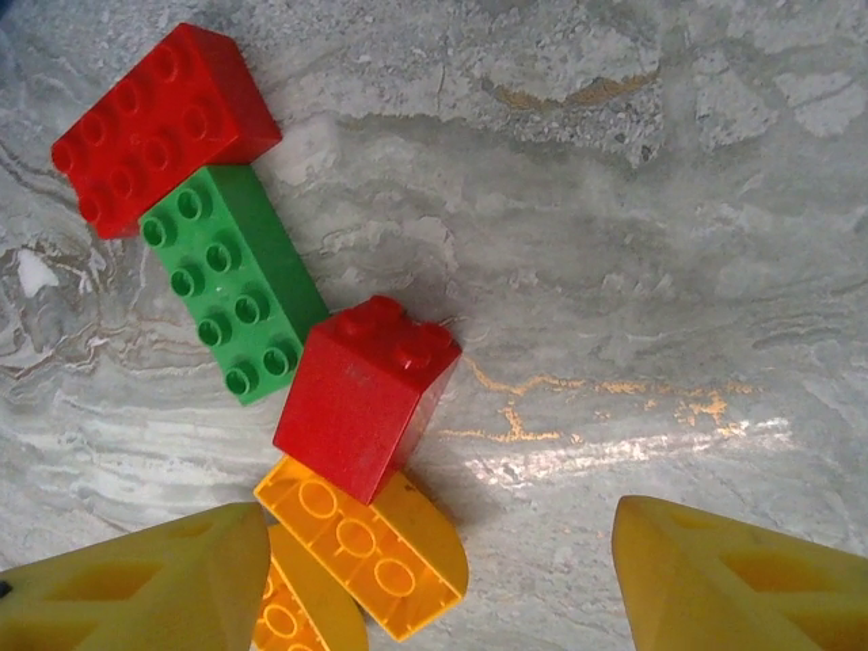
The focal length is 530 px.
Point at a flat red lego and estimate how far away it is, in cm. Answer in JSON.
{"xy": [163, 125], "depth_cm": 14.2}
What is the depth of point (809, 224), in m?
0.113
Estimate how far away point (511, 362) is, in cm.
14.6
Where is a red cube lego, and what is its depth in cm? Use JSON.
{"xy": [366, 396], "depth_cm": 12.8}
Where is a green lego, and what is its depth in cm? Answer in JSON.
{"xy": [233, 288], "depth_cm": 14.9}
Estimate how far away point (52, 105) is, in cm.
17.8
